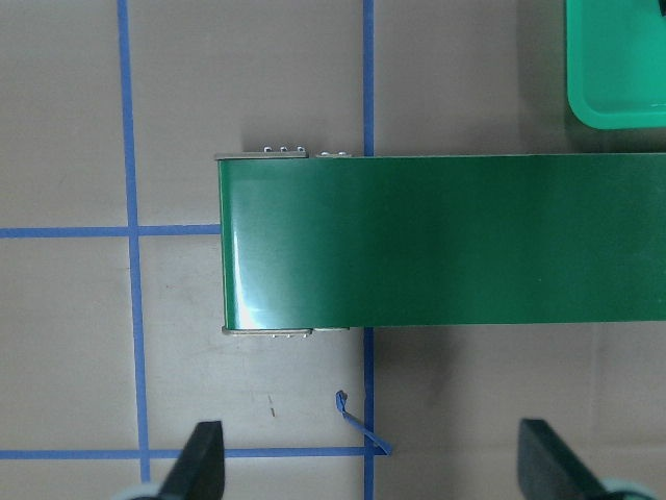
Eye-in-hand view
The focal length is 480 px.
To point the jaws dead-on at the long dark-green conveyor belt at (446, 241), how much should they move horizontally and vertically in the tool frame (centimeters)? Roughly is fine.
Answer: 8 centimeters right and 4 centimeters up
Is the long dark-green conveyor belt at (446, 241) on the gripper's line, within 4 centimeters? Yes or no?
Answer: no
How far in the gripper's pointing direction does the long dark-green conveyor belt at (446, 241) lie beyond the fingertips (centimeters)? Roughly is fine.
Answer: 26 centimeters
